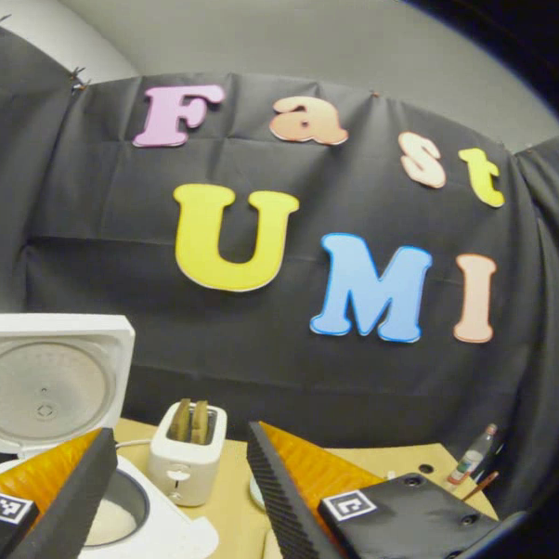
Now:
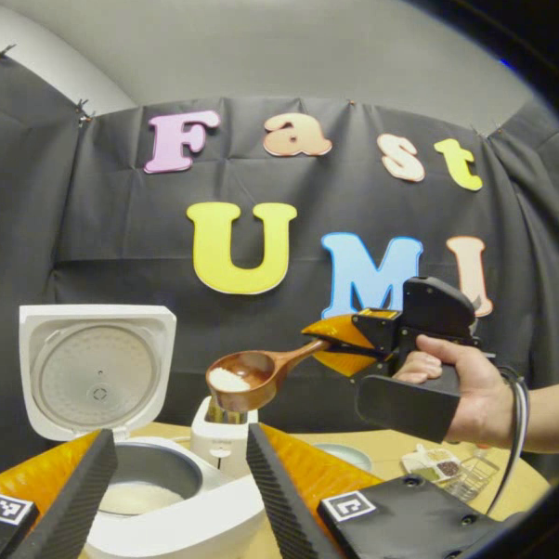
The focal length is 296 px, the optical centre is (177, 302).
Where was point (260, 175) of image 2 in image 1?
[262, 160]
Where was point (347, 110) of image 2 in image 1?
[369, 102]
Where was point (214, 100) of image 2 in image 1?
[221, 75]
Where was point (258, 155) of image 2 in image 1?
[263, 137]
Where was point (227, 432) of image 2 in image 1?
[188, 453]
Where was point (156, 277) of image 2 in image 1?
[133, 262]
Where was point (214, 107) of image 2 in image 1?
[219, 81]
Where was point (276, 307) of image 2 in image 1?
[262, 308]
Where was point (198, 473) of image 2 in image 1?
[146, 499]
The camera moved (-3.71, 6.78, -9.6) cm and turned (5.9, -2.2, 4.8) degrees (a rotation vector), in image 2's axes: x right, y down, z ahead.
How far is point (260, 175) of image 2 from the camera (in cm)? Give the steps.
In image 1: (262, 160)
Lens distortion: too large to triangulate
Depth ~ 96.7 cm
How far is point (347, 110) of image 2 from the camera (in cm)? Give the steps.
In image 1: (369, 102)
Lens distortion: too large to triangulate
Depth ~ 84.4 cm
